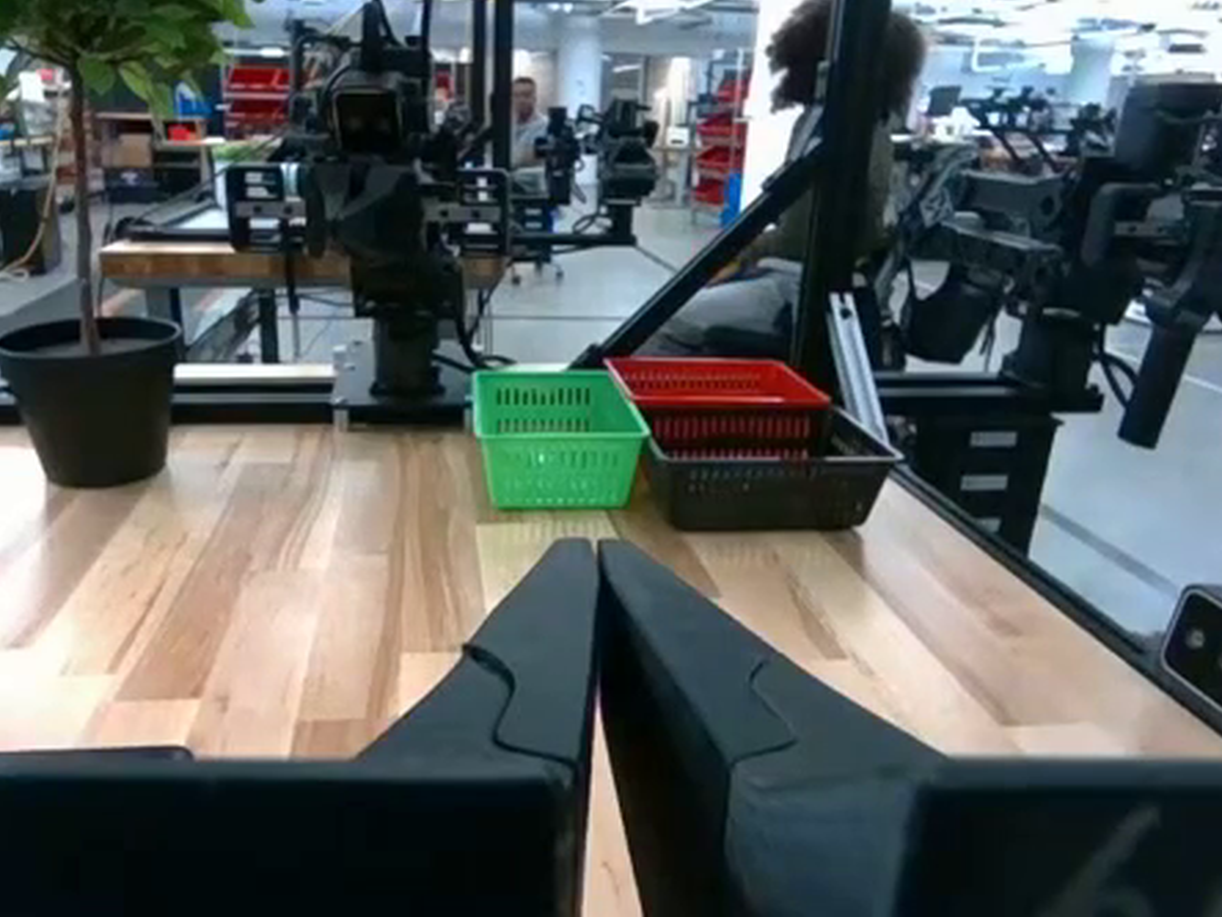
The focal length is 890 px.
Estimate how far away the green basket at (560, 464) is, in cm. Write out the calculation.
True size ≈ 11.1 cm
Opposite edges: (480, 439), (645, 439)
Apparent size = 645 - 480 = 165 px
Distance from the camera = focal length · true size / apparent size = 890 · 11.1 / 165 = 59.9 cm
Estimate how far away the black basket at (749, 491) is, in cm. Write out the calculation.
True size ≈ 15.6 cm
Opposite edges: (658, 500), (897, 460)
Apparent size = √((897 - 658)² + (500 - 460)²) = 242 px
Distance from the camera = focal length · true size / apparent size = 890 · 15.6 / 242 = 57.4 cm
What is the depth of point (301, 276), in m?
1.751
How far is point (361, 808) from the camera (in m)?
0.035
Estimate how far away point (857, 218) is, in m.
0.757
